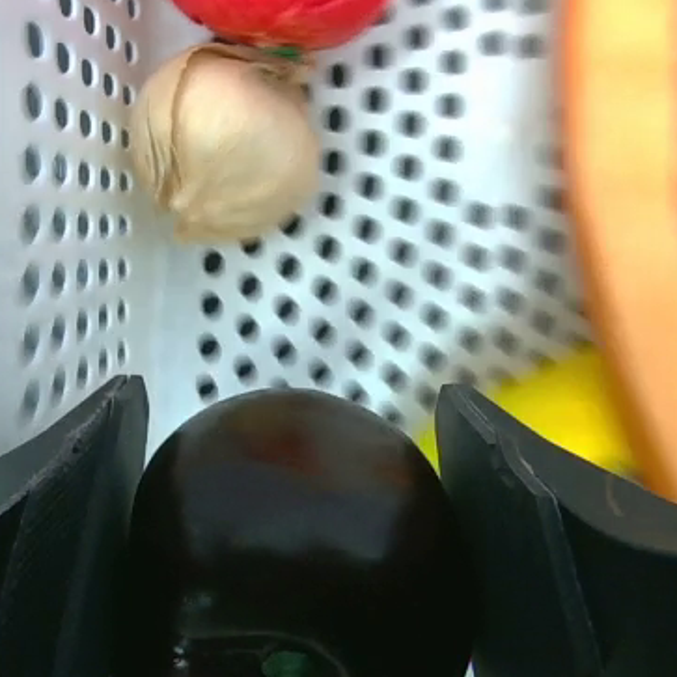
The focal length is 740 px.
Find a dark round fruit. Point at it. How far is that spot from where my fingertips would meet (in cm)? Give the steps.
Where the fingertips would meet: at (293, 405), depth ≈ 14.9 cm
Dark round fruit: at (297, 601), depth ≈ 9.7 cm
Ahead = object depth - fingertip depth = 9.7 - 14.9 = -5.2 cm
Right of the fingertips ≈ 0.2 cm
Down from the fingertips ≈ 2.0 cm
Distance = sqrt(ahead^2 + right^2 + down^2) = sqrt((-5.2)^2 + 0.2^2 + 2.0^2) = 5.6 cm
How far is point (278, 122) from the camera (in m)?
0.172
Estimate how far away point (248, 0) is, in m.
0.160
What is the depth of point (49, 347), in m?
0.153
